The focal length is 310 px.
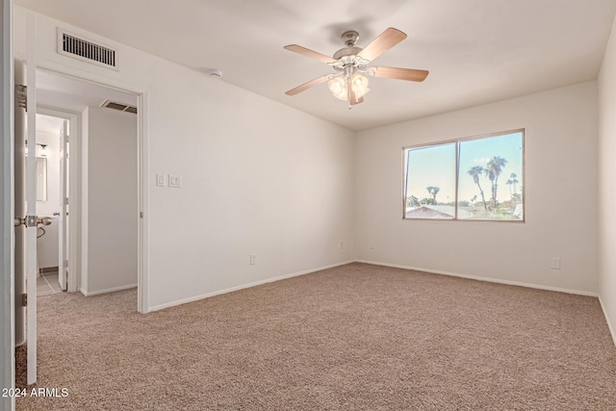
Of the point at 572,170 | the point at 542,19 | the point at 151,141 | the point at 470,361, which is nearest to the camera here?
the point at 470,361

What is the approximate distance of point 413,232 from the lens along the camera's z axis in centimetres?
496

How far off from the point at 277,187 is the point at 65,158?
8.63ft

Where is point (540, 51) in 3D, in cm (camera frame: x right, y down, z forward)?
(212, -140, 284)

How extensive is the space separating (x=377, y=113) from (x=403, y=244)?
6.99 feet

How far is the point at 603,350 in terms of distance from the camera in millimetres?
2125

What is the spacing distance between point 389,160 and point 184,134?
133 inches

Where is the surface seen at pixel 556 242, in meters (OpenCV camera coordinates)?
(2.96, 0.43, 3.70)

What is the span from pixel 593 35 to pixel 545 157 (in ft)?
5.08

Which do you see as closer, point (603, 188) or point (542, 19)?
point (542, 19)

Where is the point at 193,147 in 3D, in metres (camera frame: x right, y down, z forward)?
(-1.21, -0.61, 3.29)

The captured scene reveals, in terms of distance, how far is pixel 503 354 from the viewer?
2.07 meters

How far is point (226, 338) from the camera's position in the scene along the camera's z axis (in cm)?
231

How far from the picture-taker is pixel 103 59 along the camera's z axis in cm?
262

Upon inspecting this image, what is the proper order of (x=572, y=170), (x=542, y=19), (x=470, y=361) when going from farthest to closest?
(x=572, y=170) → (x=542, y=19) → (x=470, y=361)

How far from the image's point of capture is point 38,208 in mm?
5211

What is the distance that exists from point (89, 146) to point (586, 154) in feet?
18.8

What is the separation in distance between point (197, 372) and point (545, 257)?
159 inches

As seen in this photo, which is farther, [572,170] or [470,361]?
[572,170]

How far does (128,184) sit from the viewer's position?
399cm

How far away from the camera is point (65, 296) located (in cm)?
350

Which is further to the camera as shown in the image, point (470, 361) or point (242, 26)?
point (242, 26)

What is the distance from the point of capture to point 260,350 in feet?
6.93
